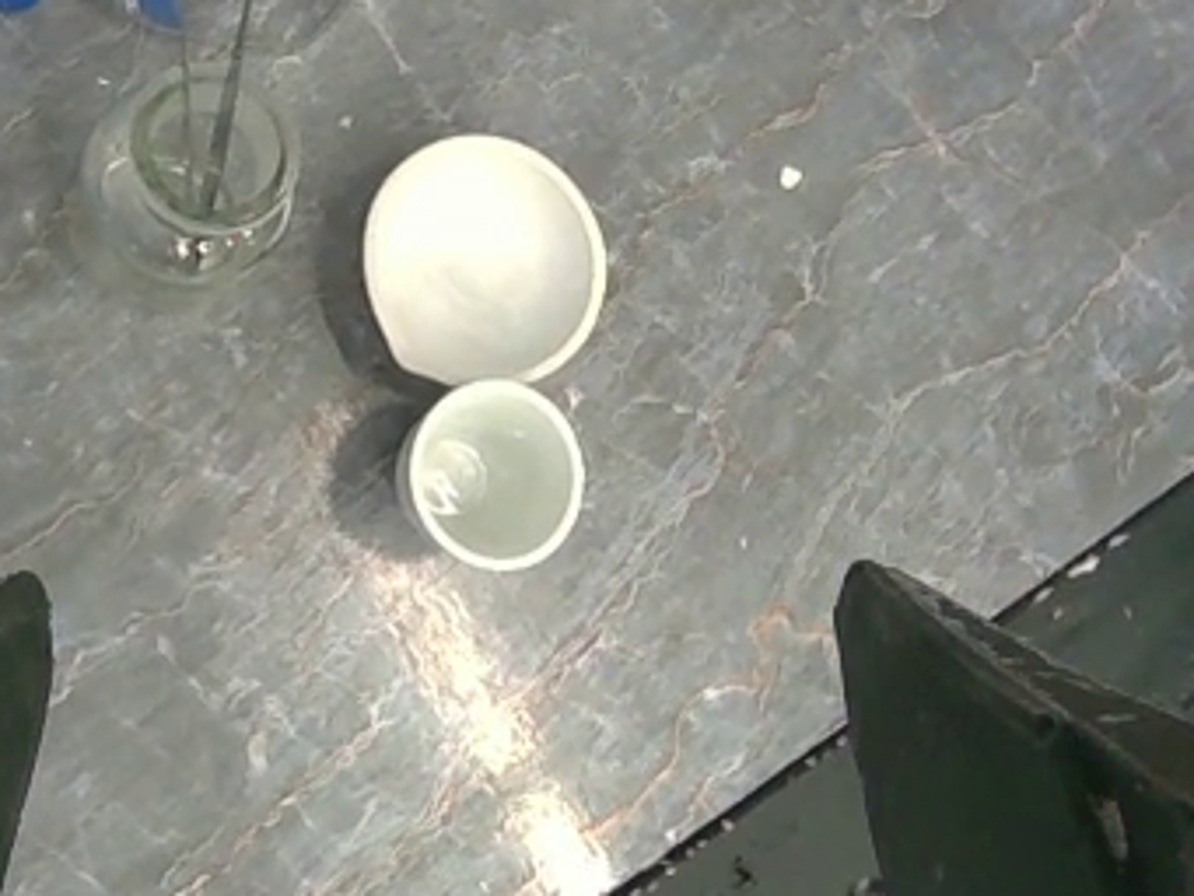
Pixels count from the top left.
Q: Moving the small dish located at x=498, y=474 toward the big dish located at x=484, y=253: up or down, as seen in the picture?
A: Up
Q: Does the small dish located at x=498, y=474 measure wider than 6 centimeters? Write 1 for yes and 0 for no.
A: 0
